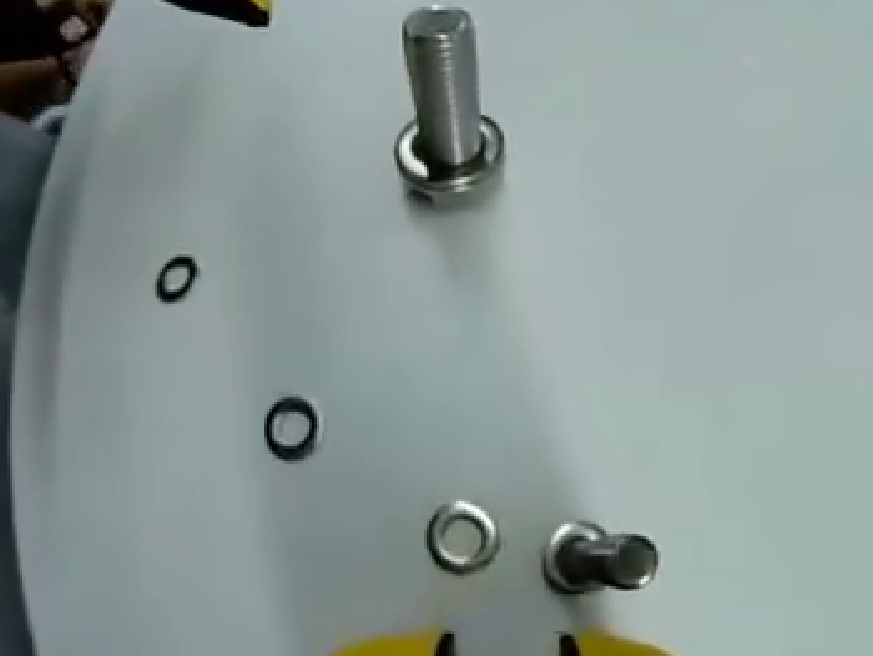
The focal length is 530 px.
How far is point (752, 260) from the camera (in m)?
0.160
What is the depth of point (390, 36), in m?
0.201
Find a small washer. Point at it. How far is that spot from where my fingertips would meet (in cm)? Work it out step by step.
Where the fingertips would meet: pixel (499, 646), depth ≈ 12.5 cm
Small washer: pixel (460, 512), depth ≈ 14.1 cm
Ahead = object depth - fingertip depth = 14.1 - 12.5 = 1.6 cm
Right of the fingertips ≈ -1.0 cm
Down from the fingertips ≈ -3.3 cm
Distance = √(ahead² + right² + down²) = √(1.6² + (-1.0)² + (-3.3)²) = 3.8 cm
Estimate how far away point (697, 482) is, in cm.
14.0
